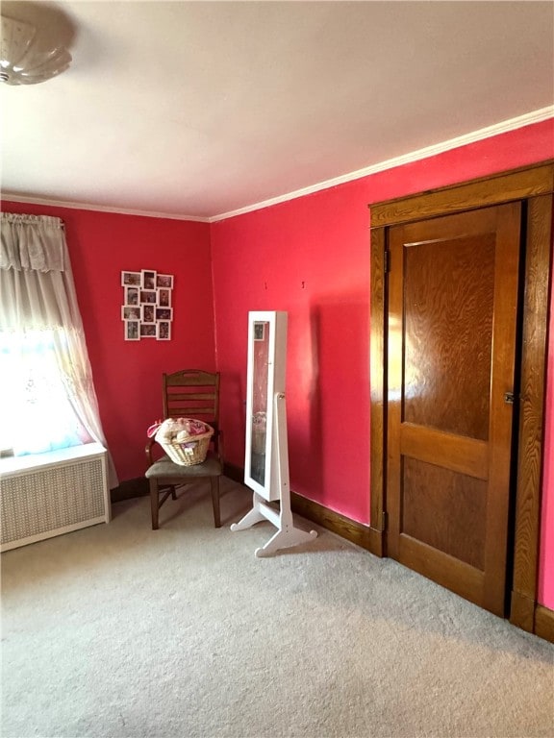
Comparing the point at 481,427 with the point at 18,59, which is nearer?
the point at 18,59

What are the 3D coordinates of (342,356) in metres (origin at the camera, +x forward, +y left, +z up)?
(2.85, -0.42, 0.08)

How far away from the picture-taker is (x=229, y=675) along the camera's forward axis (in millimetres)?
1888

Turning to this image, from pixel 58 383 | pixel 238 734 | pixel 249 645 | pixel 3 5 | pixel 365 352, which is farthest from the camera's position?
pixel 58 383

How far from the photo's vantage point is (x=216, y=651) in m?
2.02

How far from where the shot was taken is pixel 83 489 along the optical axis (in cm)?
313

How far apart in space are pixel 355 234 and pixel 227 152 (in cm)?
89

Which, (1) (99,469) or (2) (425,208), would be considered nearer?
(2) (425,208)

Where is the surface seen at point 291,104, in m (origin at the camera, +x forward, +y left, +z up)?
(1.70, -0.06, 1.00)

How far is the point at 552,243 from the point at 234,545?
2.42 metres

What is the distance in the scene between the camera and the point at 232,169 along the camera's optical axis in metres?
2.50

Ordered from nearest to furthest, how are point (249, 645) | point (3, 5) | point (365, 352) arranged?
point (3, 5)
point (249, 645)
point (365, 352)

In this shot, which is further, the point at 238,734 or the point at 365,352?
the point at 365,352

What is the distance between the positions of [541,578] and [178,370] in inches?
115

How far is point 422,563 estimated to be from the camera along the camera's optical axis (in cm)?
253

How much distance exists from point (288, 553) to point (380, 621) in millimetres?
759

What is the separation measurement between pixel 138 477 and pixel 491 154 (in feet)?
10.8

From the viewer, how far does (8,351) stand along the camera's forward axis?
3.06 metres

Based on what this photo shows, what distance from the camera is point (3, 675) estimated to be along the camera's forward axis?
1.92 m

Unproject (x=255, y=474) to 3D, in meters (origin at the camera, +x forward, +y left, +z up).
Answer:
(3.08, 0.15, -0.72)

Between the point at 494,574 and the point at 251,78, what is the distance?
7.79 ft

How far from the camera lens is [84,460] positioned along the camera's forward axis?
311cm

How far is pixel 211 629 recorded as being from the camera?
2.15 m
